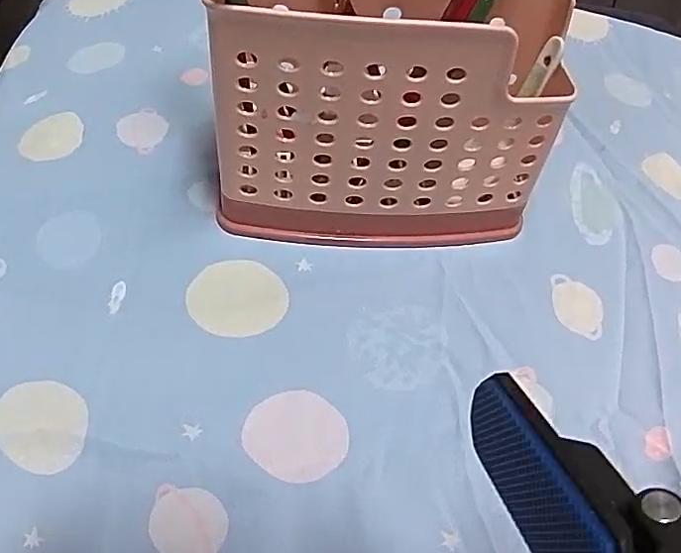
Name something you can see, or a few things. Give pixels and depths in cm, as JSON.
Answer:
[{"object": "pink caddy", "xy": [386, 118], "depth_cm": 27.6}]

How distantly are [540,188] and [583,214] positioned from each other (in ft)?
0.11

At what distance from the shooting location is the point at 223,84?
264 mm

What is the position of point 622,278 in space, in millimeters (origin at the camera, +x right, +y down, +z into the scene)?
(176, 6, 351)

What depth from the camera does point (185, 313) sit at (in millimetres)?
307

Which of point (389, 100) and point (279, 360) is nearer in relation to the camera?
point (389, 100)

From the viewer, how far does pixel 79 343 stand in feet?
0.95

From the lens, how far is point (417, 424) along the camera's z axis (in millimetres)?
287

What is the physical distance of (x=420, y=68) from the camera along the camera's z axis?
0.842 ft

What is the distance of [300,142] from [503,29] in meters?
0.11

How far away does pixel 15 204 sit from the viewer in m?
0.33

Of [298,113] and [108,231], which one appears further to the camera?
[108,231]

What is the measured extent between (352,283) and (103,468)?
0.16 meters

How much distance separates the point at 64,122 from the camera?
1.220 ft

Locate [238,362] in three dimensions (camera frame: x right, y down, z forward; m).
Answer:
(-0.049, 0.043, 0.296)

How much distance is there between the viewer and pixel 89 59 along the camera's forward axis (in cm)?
41.9

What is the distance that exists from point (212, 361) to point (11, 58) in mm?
328
